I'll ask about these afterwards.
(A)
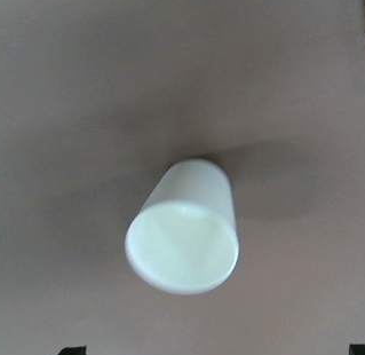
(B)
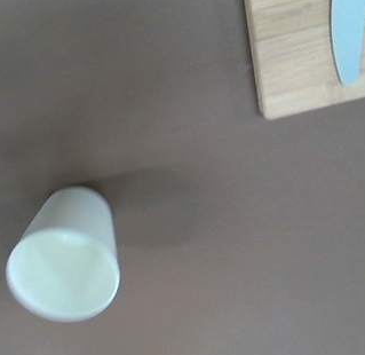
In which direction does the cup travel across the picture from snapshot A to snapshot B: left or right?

left

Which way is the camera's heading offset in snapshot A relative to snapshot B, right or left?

left

